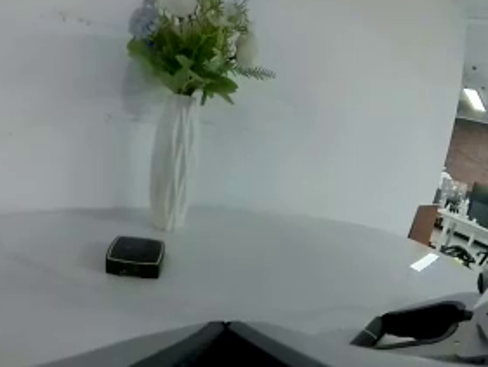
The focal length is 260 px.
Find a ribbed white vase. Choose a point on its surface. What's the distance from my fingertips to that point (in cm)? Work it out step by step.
Where the fingertips would meet: pixel (240, 319), depth ≈ 11.0 cm
Ribbed white vase: pixel (179, 127), depth ≈ 36.4 cm
Ahead = object depth - fingertip depth = 36.4 - 11.0 = 25.4 cm
Right of the fingertips ≈ -6.9 cm
Down from the fingertips ≈ -15.5 cm
Total distance = √(ahead² + right² + down²) = √(25.4² + (-6.9)² + (-15.5)²) = 30.5 cm
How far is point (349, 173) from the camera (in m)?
0.799
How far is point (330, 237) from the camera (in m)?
0.514
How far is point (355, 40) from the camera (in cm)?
63.4
